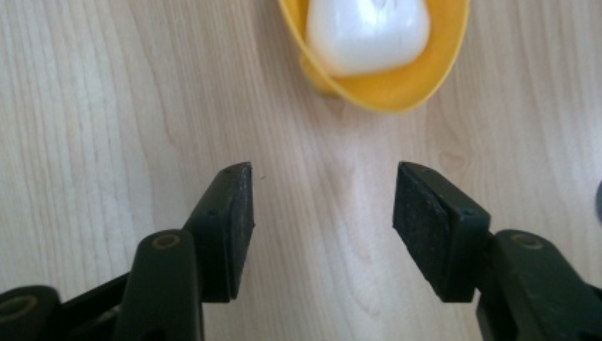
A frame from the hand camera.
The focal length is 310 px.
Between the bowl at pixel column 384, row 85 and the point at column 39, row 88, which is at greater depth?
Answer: The point at column 39, row 88.
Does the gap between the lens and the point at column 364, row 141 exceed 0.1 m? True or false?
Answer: True.
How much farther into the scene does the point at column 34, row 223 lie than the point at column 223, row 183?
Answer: ~0.084 m.
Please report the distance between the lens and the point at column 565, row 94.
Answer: ~0.175 m.
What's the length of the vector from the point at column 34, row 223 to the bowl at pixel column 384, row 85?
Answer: ~0.198 m.
